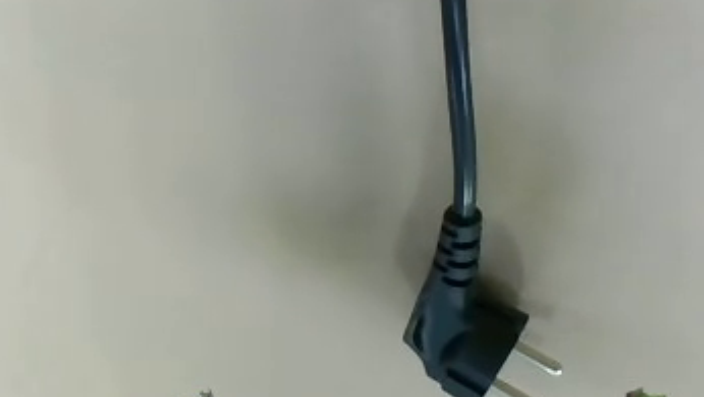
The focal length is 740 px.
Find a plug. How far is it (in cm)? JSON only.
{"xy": [464, 330], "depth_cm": 22.8}
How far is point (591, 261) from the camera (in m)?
0.24
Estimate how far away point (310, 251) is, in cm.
25.0
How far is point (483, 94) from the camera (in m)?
0.22
